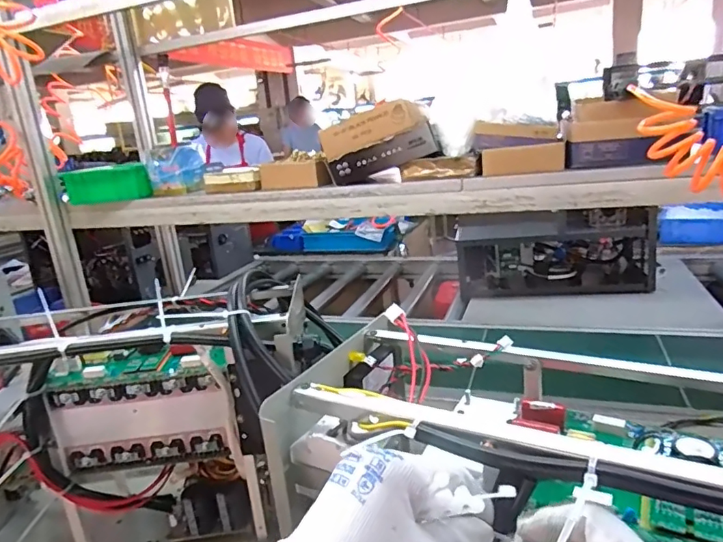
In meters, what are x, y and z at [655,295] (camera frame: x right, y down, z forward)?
(0.794, 0.066, 1.361)

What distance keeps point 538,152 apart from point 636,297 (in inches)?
30.05

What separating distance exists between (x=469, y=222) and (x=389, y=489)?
4.403 ft

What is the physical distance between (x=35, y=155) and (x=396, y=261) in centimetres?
128.0

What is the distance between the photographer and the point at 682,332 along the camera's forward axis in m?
1.107

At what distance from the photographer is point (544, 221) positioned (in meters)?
1.457

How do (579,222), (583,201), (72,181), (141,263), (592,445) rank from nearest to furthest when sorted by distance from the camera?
(592,445) < (583,201) < (72,181) < (579,222) < (141,263)

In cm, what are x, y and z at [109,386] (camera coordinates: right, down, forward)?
(-28.5, 13.0, 56.9)

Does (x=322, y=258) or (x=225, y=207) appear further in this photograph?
(x=322, y=258)

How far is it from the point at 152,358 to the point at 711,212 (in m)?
1.958

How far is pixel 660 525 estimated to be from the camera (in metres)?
0.293

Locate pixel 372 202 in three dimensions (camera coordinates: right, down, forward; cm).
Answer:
(2.0, -12.4, 90.9)

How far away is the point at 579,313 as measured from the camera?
135.9 centimetres

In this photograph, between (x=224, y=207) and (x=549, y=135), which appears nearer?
(x=549, y=135)

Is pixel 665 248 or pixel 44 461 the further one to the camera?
pixel 665 248

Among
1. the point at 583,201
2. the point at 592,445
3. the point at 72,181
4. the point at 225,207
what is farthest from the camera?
the point at 72,181

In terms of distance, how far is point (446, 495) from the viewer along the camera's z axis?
0.864ft

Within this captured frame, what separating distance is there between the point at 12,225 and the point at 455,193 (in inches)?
44.71

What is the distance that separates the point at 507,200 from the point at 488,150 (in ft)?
0.299

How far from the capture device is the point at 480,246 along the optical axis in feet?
4.906

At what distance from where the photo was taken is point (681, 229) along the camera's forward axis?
5.708 feet

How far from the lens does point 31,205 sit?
1.218m

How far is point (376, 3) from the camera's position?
4.547 ft
